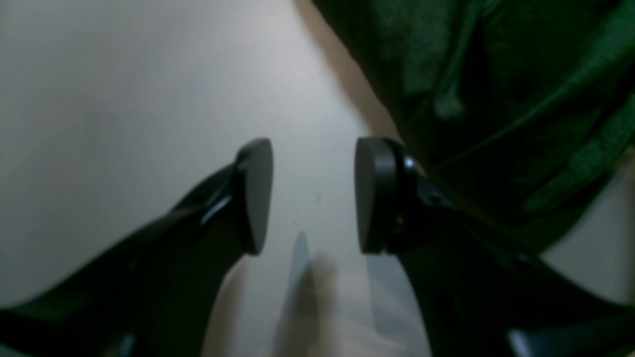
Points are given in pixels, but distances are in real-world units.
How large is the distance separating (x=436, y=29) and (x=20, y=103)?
0.24 meters

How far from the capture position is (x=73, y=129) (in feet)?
0.51

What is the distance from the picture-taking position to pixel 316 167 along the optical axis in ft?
0.46

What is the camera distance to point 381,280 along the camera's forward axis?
0.13 metres

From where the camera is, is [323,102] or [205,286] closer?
[205,286]

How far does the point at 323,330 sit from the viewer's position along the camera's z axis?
127 mm

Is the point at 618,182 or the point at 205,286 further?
the point at 618,182

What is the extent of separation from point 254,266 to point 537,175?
0.14 metres

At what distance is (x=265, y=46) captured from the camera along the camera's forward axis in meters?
0.15

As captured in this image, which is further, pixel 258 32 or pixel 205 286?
pixel 258 32

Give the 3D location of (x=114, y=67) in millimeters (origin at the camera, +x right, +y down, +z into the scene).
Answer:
(-122, -67, 157)

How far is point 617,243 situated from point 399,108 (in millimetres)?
117

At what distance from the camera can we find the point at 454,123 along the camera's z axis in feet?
0.42

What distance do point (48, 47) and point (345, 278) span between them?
225 millimetres

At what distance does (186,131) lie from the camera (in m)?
0.15

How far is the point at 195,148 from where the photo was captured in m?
0.15

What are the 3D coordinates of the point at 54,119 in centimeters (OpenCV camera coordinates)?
(-15.8, -3.7, 15.6)

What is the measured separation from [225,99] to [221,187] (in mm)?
85

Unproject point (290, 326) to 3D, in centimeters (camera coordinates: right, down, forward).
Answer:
(-1.5, 6.9, 12.9)

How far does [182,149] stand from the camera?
0.15 meters

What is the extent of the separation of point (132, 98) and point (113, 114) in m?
0.01
